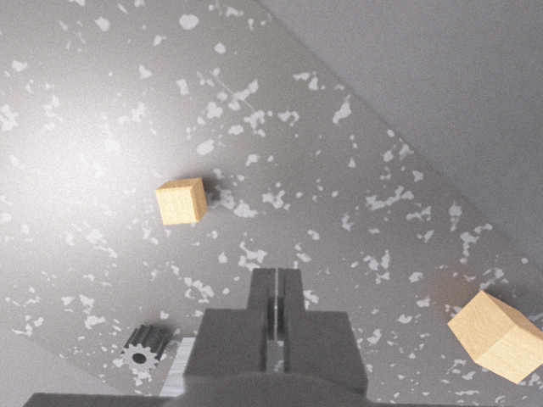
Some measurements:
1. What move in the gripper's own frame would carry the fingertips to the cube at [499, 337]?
To get to the cube at [499, 337]: 0.118 m right, 0.044 m down and 0.022 m forward.
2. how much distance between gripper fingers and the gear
I'd put it at 0.117 m.
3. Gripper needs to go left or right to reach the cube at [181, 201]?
Going by the photo, left.
